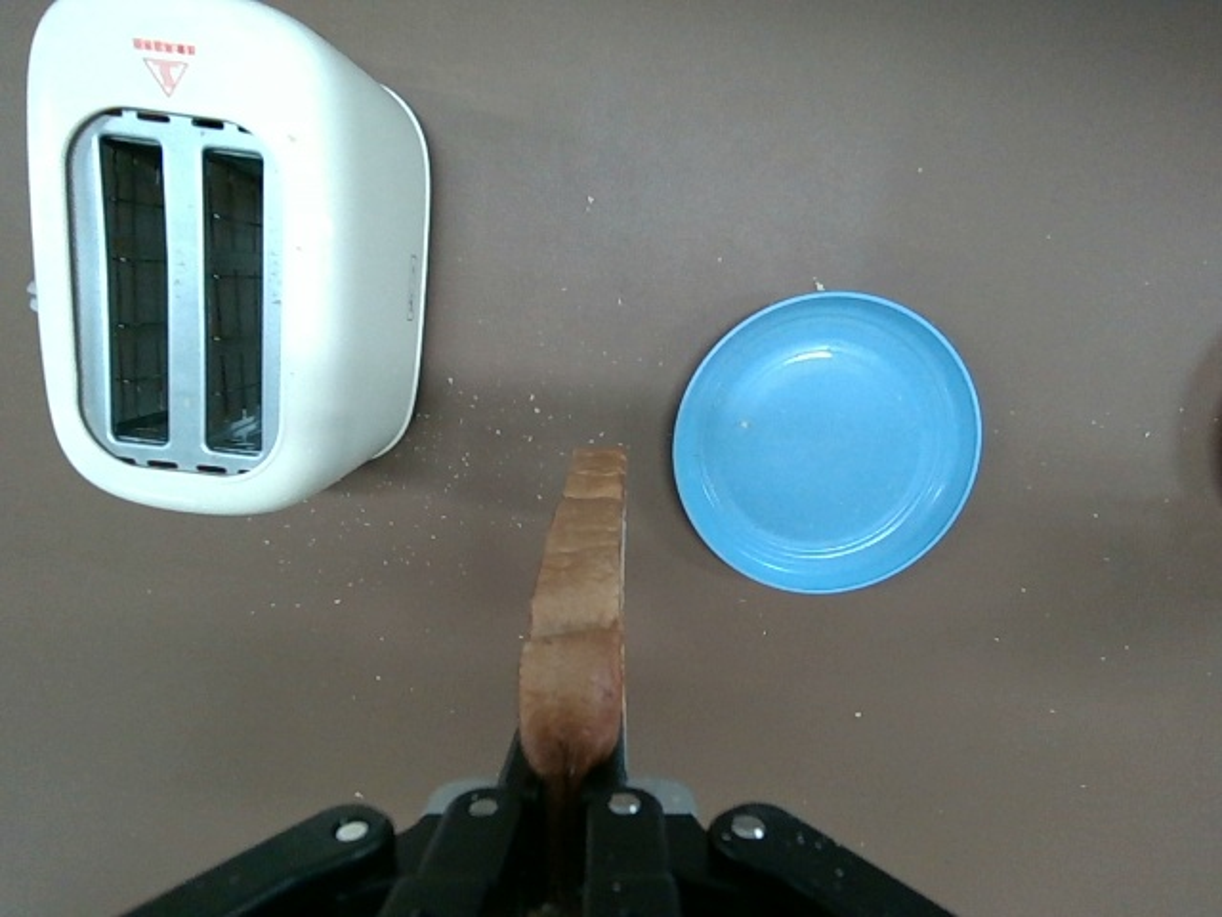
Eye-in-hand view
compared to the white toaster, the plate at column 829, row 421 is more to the right in this shot.
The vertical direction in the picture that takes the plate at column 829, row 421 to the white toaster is up.
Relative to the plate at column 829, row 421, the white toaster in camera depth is closer.
